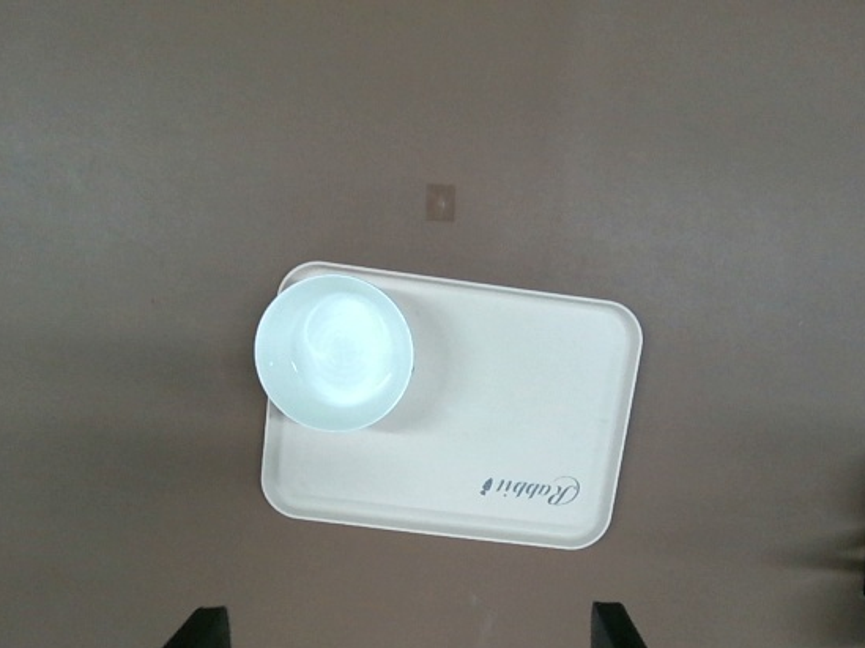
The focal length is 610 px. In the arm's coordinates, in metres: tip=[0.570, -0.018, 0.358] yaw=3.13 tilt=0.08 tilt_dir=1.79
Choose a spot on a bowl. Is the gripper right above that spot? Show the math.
Bowl: pixel (333, 339)
Spot straight below the gripper: (432, 389)
Error right in the picture ≈ -0.080 m
Error up in the picture ≈ 0.045 m
Picture right, in the arm's axes = (cos(yaw), sin(yaw)) = (cos(3.13), sin(3.13)) = (-1.000, 0.012)
Picture up, in the arm's axes = (-sin(yaw), cos(yaw)) = (-0.012, -1.000)
Move = error right × picture right + error up × picture up = -0.080 × (-1.000, 0.012) + 0.045 × (-0.012, -1.000) = (0.079, -0.046) m
New position = tip + move = (0.570, -0.018) + (0.079, -0.046) = (0.649, -0.064) m
Length of the move = √(0.079² + (-0.046)²) = 0.091 m
Lined up (within 0.02 m)? 0.091 ≥ 0.02, so no
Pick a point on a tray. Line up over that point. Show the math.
Tray: pixel (498, 448)
Spot straight below the gripper: (432, 389)
Error right in the picture ≈ 0.057 m
Error up in the picture ≈ -0.053 m
Picture right, in the arm's axes = (cos(yaw), sin(yaw)) = (cos(3.13), sin(3.13)) = (-1.000, 0.012)
Picture up, in the arm's axes = (-sin(yaw), cos(yaw)) = (-0.012, -1.000)
Move = error right × picture right + error up × picture up = 0.057 × (-1.000, 0.012) + (-0.053) × (-0.012, -1.000) = (-0.056, 0.054) m
New position = tip + move = (0.570, -0.018) + (-0.056, 0.054) = (0.514, 0.036) m
Length of the move = √((-0.056)² + 0.054²) = 0.078 m
Lined up already (within 0.02 m)? 0.078 ≥ 0.02, so no
